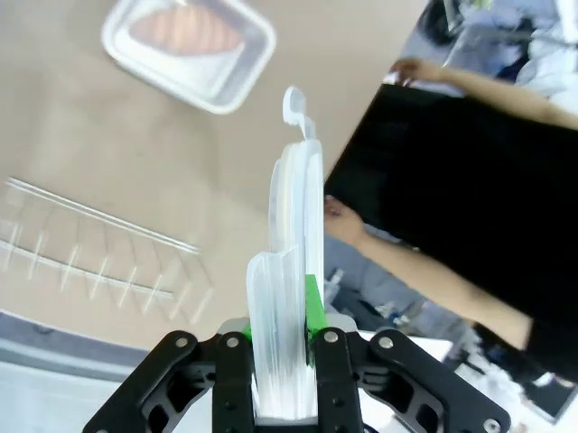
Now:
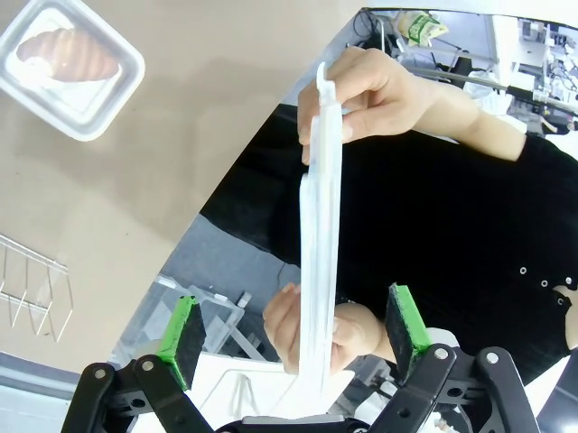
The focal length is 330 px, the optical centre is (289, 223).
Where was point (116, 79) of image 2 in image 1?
[240, 51]
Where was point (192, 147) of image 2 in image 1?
[317, 117]
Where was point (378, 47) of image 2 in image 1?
[443, 13]
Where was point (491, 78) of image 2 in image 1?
[555, 36]
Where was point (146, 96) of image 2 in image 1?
[270, 68]
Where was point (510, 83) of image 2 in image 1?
[573, 40]
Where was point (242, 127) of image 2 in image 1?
[359, 95]
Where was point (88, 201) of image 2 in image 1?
[220, 177]
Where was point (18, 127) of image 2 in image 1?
[139, 106]
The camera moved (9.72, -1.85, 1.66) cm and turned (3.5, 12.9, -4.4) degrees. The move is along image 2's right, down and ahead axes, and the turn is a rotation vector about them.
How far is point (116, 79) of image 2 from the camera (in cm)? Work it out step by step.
Match in image 1: (240, 51)
Lens distortion: too large to triangulate
Estimated depth: about 38.3 cm
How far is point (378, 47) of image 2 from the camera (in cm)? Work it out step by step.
Match in image 1: (443, 13)
Lens distortion: too large to triangulate
Estimated depth: about 186.8 cm
